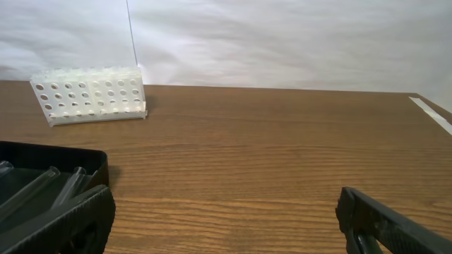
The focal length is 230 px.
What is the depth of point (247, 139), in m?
0.431
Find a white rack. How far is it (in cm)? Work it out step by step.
Location: (92, 94)
Edges: (38, 98), (144, 90)
Span in the image = √((144 - 38)² + (98 - 90)²) = 106 px
Physical span ≈ 18.8 cm
Depth = focal length · physical span / span in the image = 230 · 18.8 / 106 = 40.8 cm
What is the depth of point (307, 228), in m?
0.280
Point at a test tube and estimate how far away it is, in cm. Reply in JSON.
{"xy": [27, 192], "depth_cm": 30.2}
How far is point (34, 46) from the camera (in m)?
0.572
